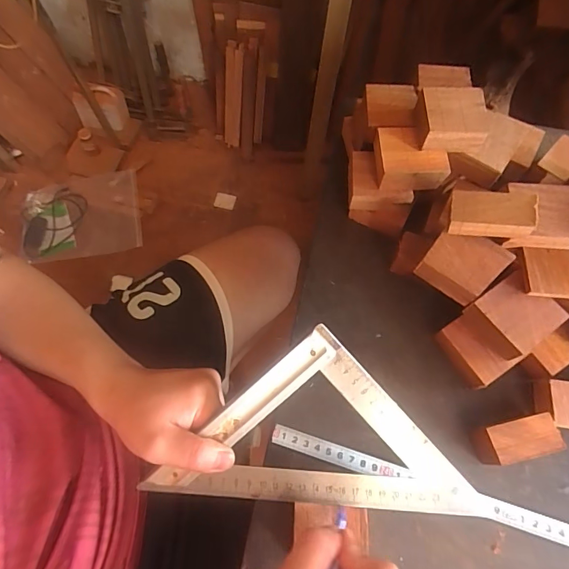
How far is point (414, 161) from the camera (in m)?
0.389
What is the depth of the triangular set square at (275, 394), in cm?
31.3
